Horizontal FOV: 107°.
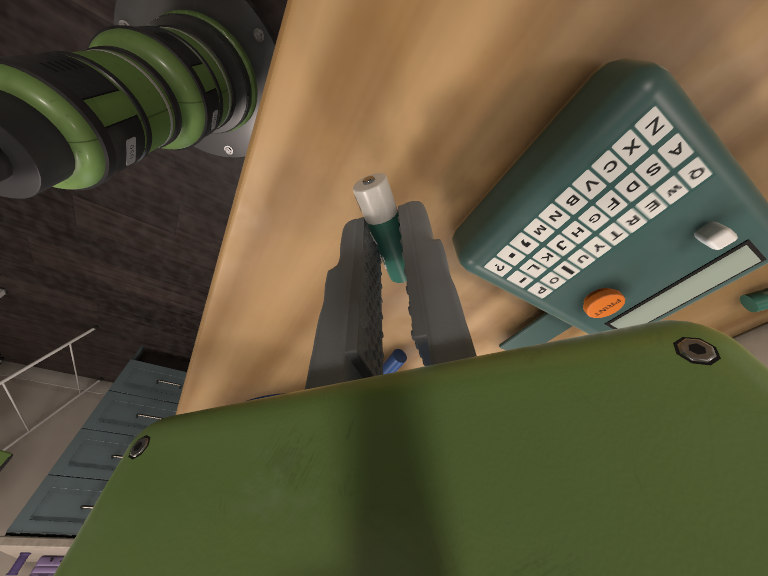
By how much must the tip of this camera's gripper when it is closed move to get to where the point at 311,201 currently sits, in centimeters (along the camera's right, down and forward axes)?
(-4.2, -1.2, 1.8)

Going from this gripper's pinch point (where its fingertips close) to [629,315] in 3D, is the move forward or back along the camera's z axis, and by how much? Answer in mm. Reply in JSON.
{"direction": "forward", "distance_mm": 36}

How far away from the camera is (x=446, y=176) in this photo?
15.2 centimetres

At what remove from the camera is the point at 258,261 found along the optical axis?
18.7 centimetres

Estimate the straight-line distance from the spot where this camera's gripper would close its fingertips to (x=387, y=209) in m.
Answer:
0.029

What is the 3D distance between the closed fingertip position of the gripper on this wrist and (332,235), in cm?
4.7

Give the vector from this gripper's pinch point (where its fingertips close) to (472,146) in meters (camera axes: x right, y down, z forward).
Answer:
(0.042, -0.034, 0.000)

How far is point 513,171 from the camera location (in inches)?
5.44

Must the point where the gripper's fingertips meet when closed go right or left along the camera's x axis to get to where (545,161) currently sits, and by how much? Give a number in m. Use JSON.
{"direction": "right", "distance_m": 0.067}

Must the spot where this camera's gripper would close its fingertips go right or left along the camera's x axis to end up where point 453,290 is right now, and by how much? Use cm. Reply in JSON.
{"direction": "right", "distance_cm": 1.7}

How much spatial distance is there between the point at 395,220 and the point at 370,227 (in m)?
0.011

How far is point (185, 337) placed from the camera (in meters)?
1.598

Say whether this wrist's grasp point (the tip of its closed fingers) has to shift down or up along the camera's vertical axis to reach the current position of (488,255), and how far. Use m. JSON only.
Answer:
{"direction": "down", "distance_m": 0.020}

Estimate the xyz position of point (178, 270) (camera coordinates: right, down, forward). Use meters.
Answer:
(-0.915, -0.078, 1.276)

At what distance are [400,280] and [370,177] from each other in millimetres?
49

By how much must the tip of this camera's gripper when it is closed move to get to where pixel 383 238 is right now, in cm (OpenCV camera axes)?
(-0.2, 1.6, -2.0)

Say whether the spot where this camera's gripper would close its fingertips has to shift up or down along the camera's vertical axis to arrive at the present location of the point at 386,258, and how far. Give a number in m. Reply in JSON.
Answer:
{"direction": "down", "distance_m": 0.023}

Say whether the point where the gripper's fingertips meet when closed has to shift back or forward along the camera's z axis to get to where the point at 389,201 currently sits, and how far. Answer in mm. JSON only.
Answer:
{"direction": "back", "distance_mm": 29}

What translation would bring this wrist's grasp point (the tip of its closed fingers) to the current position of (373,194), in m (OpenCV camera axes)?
(-0.006, 0.001, -0.034)

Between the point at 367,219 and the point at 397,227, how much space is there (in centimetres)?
1.3
